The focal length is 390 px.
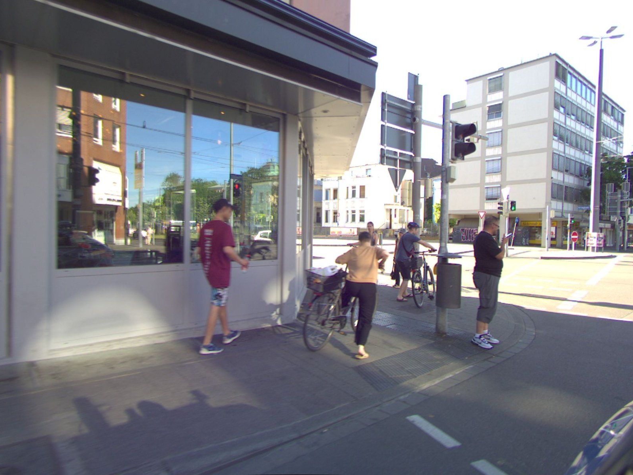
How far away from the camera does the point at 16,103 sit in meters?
3.66

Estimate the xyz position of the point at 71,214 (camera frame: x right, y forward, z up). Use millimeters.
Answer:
(-7591, 11758, 685)

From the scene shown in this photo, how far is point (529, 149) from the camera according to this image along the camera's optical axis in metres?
43.8

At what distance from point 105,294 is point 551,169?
1850 inches

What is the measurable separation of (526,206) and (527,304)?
132 feet

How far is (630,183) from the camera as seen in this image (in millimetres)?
41645

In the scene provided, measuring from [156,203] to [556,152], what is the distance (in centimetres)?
4042

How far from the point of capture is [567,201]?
45090 millimetres

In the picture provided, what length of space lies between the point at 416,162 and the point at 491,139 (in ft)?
127

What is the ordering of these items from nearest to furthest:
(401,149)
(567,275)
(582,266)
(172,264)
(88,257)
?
(172,264)
(88,257)
(401,149)
(567,275)
(582,266)

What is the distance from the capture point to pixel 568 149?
147ft

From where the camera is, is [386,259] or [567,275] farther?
[567,275]

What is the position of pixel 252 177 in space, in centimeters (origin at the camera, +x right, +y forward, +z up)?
(-1104, 6664, 995)

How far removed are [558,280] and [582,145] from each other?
143 feet

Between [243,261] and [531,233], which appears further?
[531,233]

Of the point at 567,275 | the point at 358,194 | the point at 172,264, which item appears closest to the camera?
the point at 172,264

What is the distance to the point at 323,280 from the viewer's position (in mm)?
4473

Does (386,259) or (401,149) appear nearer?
(386,259)

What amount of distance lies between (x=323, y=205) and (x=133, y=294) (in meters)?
63.4

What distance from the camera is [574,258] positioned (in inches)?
832

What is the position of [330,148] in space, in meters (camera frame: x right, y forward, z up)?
(0.30, 8.80, 1.92)

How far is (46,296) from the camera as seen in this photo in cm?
387

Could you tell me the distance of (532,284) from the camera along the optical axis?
11710 millimetres
